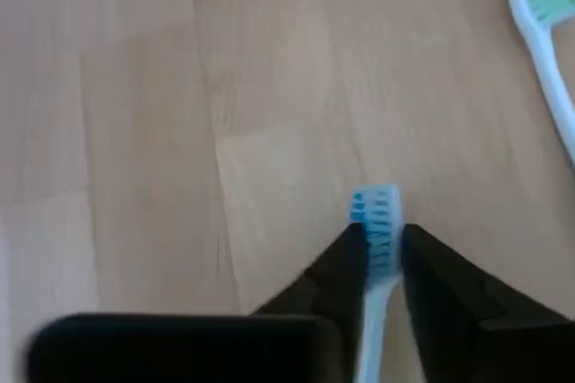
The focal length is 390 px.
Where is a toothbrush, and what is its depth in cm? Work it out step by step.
Position in the image: (375, 205)
Opposite edges: (375, 185), (381, 357)
Apparent size = sqrt((381 - 375)^2 + (357 - 185)^2) = 172 px
Physical size: about 4.9 cm
Depth = focal length * physical size / apparent size = 390 * 4.9 / 172 = 11.1 cm
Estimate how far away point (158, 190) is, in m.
0.129
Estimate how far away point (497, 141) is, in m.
0.118
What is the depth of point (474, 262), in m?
0.112
